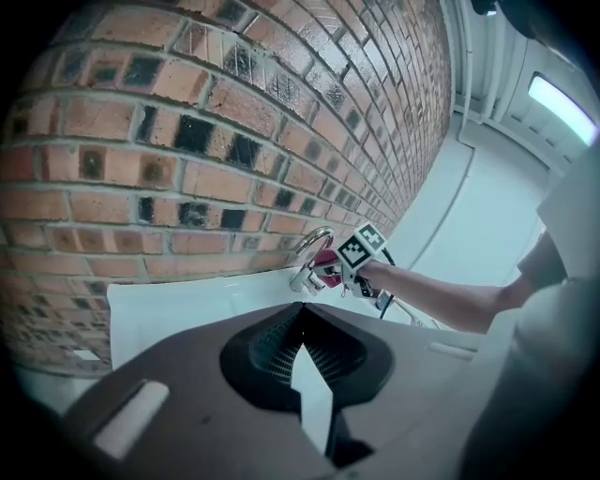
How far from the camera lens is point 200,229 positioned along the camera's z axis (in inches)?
8.46

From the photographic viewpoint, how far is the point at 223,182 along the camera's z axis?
0.650 feet

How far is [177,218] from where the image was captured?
0.590 ft

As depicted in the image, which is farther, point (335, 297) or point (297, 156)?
point (335, 297)

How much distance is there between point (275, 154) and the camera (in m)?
0.222

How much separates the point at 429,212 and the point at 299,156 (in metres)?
1.743

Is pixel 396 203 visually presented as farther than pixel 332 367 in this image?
Yes

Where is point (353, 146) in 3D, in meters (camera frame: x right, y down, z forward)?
(0.137, -0.239, 0.320)

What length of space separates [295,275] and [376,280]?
27.0 cm

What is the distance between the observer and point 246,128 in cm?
16.9

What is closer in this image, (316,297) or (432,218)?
(316,297)

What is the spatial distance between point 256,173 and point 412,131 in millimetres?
735

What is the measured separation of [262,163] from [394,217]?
4.143 ft

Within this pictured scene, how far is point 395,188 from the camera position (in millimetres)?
709

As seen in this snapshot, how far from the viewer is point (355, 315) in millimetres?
83

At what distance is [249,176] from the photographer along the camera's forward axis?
220 millimetres

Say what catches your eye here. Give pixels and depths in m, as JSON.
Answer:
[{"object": "pink cloth", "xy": [326, 257], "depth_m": 0.364}, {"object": "chrome curved faucet", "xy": [308, 239], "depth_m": 0.300}]

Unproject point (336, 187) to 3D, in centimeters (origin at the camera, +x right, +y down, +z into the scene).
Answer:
(9.7, -14.1, 38.0)
